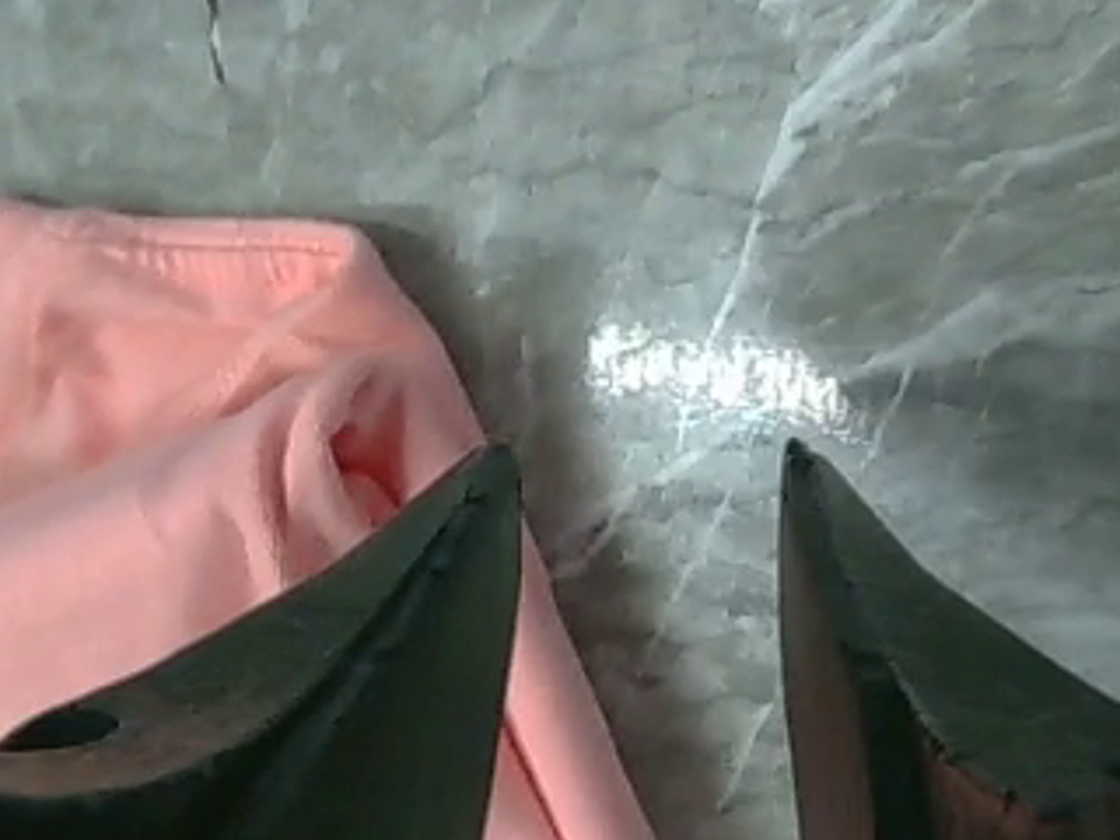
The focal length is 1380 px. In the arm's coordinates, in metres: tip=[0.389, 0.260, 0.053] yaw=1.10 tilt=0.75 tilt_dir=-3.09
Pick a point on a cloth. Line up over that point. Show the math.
Cloth: pixel (225, 411)
Where the gripper would land: (776, 390)
Gap right in the image ~ -0.076 m
Gap up in the image ~ -0.007 m
Image right, in the arm's axes = (cos(yaw), sin(yaw)) = (cos(1.10), sin(1.10)) = (0.454, 0.891)
Image up, in the arm's axes = (-sin(yaw), cos(yaw)) = (-0.891, 0.454)
Move = gap right * image right + gap up * image up = -0.076 * (0.454, 0.891) + (-0.007) * (-0.891, 0.454) = (-0.028, -0.071) m
Goal = tip + move = (0.389, 0.260) + (-0.028, -0.071) = (0.361, 0.189) m
Length of the move = sqrt((-0.028)**2 + (-0.071)**2) = 0.076 m
Lined up before the move (within 0.02 m)? 0.076 >= 0.02, so no
